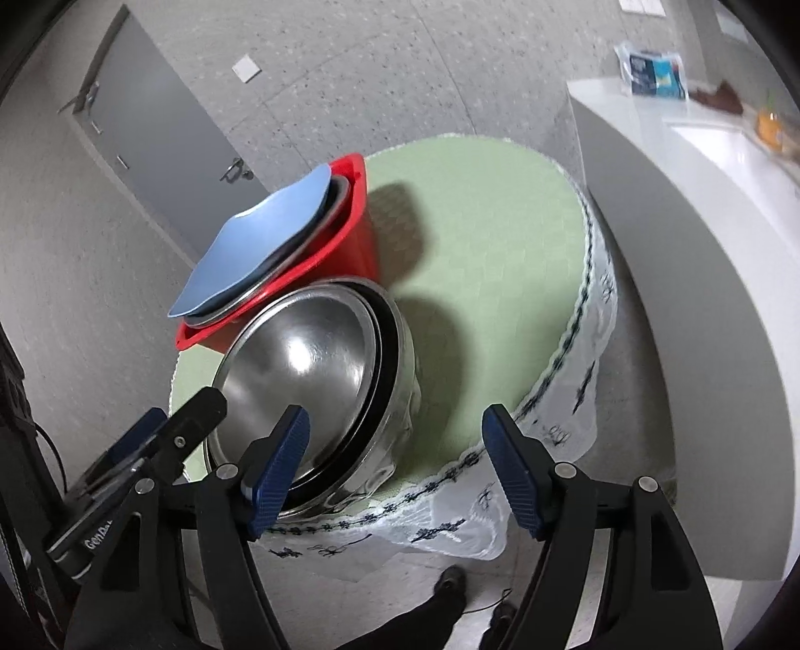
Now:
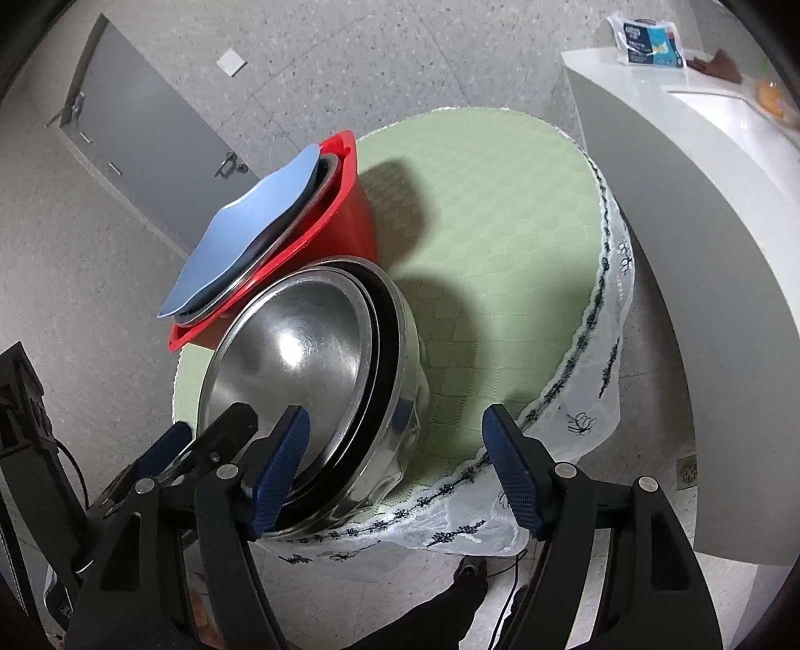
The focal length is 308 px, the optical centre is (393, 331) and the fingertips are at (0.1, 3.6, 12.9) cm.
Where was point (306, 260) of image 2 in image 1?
[316, 277]
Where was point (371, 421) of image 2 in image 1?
[370, 421]
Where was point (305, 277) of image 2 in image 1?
[315, 293]
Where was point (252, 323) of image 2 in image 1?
[263, 330]
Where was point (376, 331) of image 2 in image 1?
[379, 344]
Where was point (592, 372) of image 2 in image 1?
[566, 390]
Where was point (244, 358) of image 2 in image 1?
[254, 362]
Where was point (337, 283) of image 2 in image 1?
[345, 300]
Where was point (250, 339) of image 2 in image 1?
[260, 344]
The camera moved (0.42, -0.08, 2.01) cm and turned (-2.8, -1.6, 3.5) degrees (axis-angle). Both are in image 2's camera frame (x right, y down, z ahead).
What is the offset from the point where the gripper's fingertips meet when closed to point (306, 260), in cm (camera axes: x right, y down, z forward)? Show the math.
Match in image 1: (316, 277)
Lens distortion: too large to triangulate
Depth by eye ~ 16.6 cm
Right of the camera ~ -5.0 cm
Down from the camera ~ -4.0 cm
From the fingertips = (right, down, depth) - fingertips = (-5.0, -4.0, 16.6) - (0.1, 3.6, 12.9) = (-5.1, -7.6, 3.7) cm
Between the fingers? no
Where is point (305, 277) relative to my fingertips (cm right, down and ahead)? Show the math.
Match in image 1: (315, 293)
Lens distortion: too large to triangulate
Depth by eye ~ 14.4 cm
Right of the camera ~ -4.3 cm
Down from the camera ~ -2.6 cm
From the fingertips = (right, down, depth) - fingertips = (-4.3, -2.6, 14.4) - (0.1, 3.6, 12.9) = (-4.4, -6.2, 1.5) cm
Between the fingers? no
